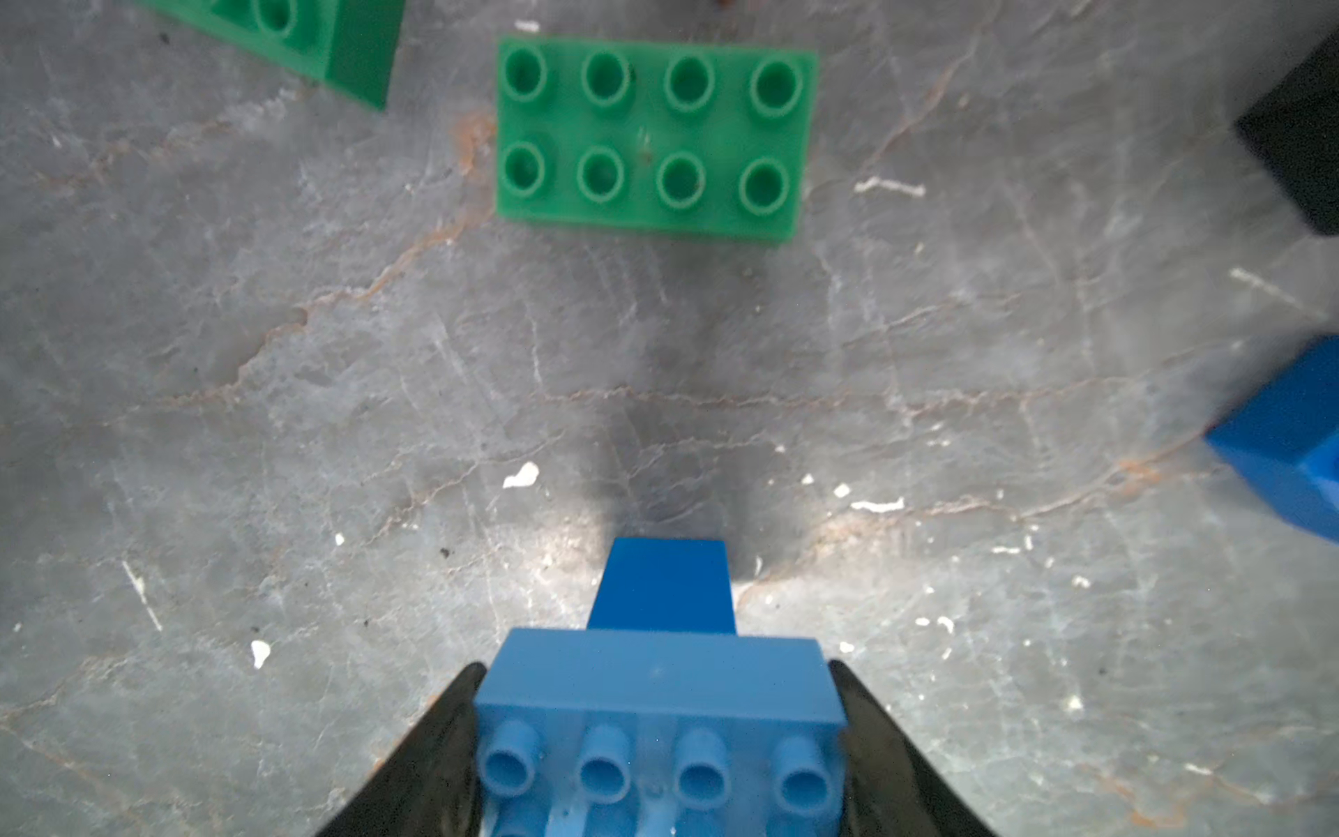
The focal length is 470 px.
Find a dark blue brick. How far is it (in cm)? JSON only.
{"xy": [667, 586], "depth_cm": 11.3}
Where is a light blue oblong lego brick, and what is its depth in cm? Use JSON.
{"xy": [656, 697], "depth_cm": 7.8}
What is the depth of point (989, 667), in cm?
13.2
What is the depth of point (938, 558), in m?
0.13
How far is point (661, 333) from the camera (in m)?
0.12
